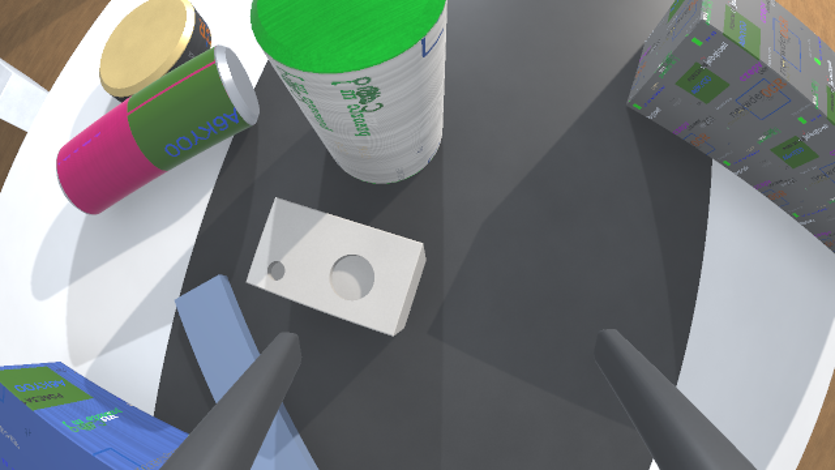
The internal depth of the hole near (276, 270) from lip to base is 0.5 cm.
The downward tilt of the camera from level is 80°.
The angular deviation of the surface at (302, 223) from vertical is 90°.
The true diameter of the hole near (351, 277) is 1.8 cm.
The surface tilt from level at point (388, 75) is 90°.
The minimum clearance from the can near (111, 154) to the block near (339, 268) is 6.5 cm.
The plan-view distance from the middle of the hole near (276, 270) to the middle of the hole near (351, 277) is 3.2 cm.
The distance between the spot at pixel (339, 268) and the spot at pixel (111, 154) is 15.5 cm.
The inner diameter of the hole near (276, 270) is 0.8 cm.
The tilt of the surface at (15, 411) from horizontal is 0°.
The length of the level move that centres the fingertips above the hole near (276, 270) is 7.2 cm.
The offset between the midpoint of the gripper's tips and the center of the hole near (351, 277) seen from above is 4.2 cm.
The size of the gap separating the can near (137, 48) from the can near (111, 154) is 0.6 cm.
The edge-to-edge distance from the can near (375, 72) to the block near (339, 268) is 3.0 cm.
